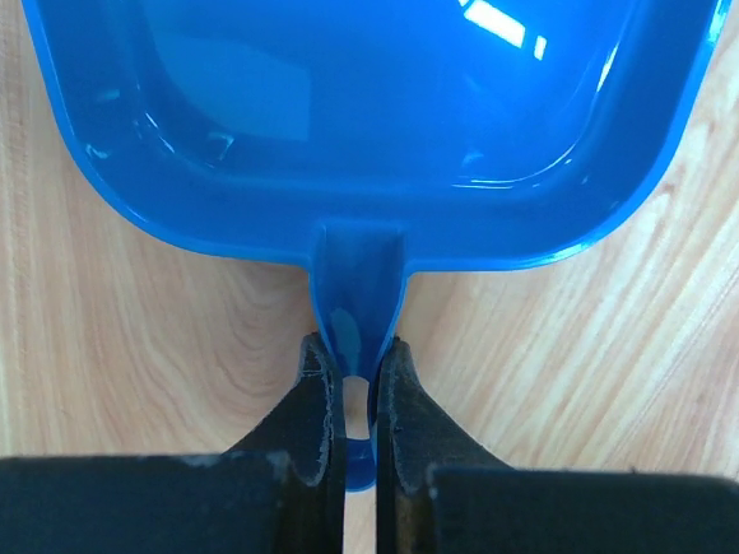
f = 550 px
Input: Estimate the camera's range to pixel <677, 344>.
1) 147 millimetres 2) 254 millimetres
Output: 1
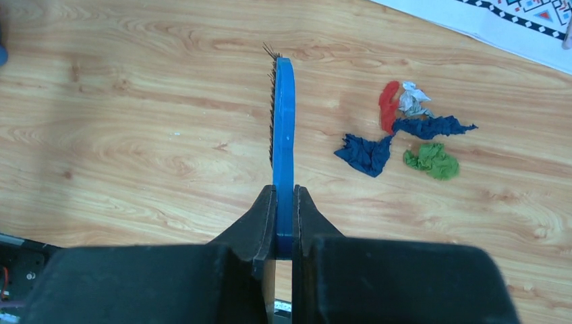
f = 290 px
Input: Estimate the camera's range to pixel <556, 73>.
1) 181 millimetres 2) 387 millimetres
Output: 2
